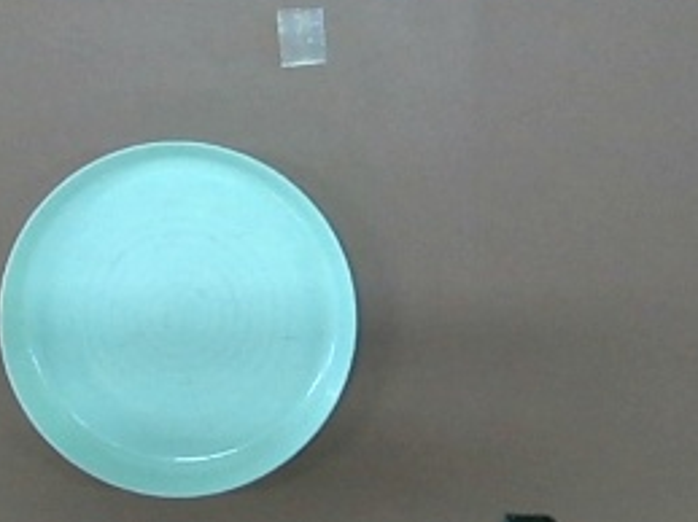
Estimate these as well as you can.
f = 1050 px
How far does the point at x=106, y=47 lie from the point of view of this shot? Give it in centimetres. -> approximately 53.2 cm
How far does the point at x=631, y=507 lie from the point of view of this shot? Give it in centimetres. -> approximately 58.3 cm
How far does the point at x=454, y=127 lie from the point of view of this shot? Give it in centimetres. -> approximately 55.0 cm
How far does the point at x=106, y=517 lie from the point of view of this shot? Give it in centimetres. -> approximately 56.6 cm
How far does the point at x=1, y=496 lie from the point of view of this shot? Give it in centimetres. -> approximately 56.0 cm
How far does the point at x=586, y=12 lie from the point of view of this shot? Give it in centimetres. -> approximately 54.6 cm
